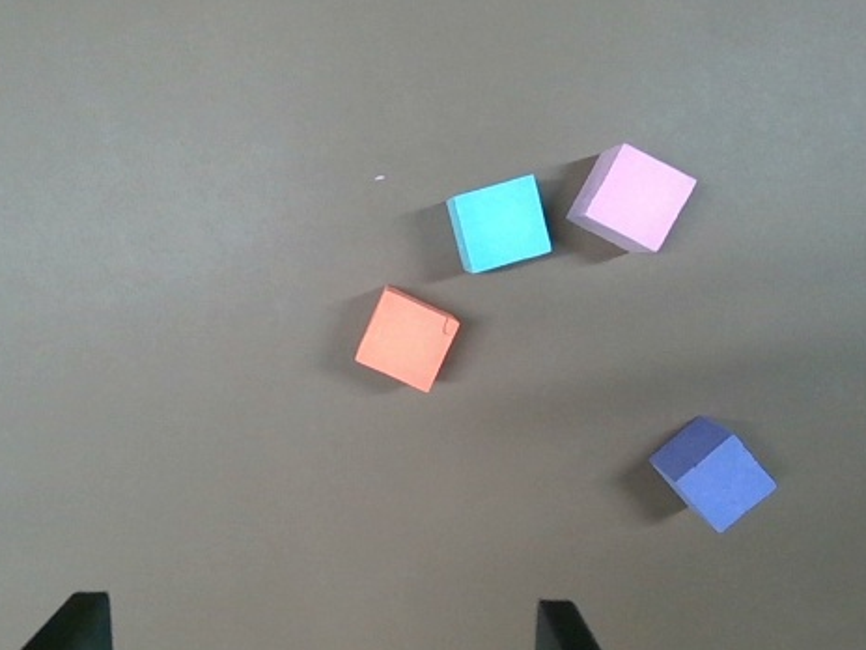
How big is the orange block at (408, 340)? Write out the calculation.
True size ≈ 6.3 cm
Edge pixels: (370, 322), (445, 357)
Size in pixels = √((445 - 370)² + (357 - 322)²) = 83 px
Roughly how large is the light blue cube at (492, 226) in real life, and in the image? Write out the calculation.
True size ≈ 6.5 cm
Edge pixels: (457, 237), (541, 213)
Size in pixels = √((541 - 457)² + (237 - 213)²) = 87 px
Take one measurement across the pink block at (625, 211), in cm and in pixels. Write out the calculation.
True size ≈ 6.5 cm
Edge pixels: (610, 240), (653, 159)
Size in pixels = √((653 - 610)² + (240 - 159)²) = 92 px
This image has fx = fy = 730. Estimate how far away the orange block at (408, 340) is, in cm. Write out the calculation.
Distance = focal length · true size / size in pixels = 730 · 6.3 / 83 = 55.4 cm
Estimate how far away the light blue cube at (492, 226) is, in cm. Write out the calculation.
Distance = focal length · true size / size in pixels = 730 · 6.5 / 87 = 54.5 cm
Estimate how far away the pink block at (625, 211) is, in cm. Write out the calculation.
Distance = focal length · true size / size in pixels = 730 · 6.5 / 92 = 51.6 cm
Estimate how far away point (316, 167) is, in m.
0.59
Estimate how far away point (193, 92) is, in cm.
58.4
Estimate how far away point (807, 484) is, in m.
0.63
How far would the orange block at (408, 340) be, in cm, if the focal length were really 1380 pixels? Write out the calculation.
Distance = focal length · true size / size in pixels = 1380 · 6.3 / 83 = 104.7 cm
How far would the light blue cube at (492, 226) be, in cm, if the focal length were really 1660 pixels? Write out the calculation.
Distance = focal length · true size / size in pixels = 1660 · 6.5 / 87 = 124.0 cm
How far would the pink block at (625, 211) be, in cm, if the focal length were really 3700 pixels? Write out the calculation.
Distance = focal length · true size / size in pixels = 3700 · 6.5 / 92 = 261.4 cm
